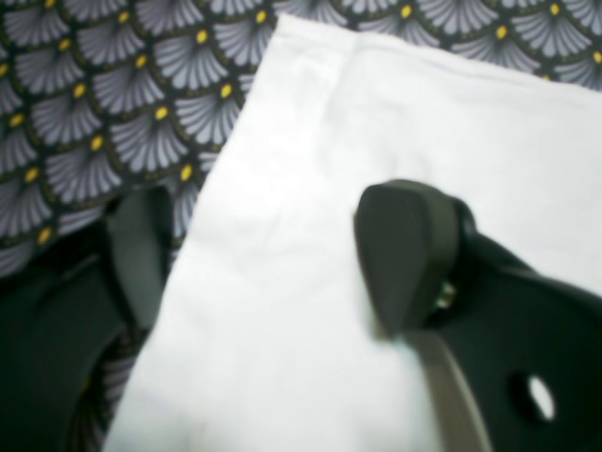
**How far would I have to move to get from the surface at (299, 88) to the surface at (307, 228) in a straight line?**
The segment joining the surface at (299, 88) and the surface at (307, 228) has a length of 60 mm.

**Please determine how far apart the surface at (211, 62) and the surface at (510, 34) are.**
The distance from the surface at (211, 62) to the surface at (510, 34) is 125 mm.

**Depth to the surface at (284, 95), please.**
The image puts the surface at (284, 95) at a depth of 138 mm.

**What's the depth to the surface at (211, 62)?**
Measured from the camera, the surface at (211, 62) is 142 mm away.

**Range to the surface at (510, 34)?**
The distance from the camera to the surface at (510, 34) comes out to 147 mm.

**what is distance of the surface at (299, 88) to the camera**
In this image, the depth of the surface at (299, 88) is roughly 139 mm.

**Range to the surface at (307, 228)?**
The surface at (307, 228) is at a depth of 122 mm.

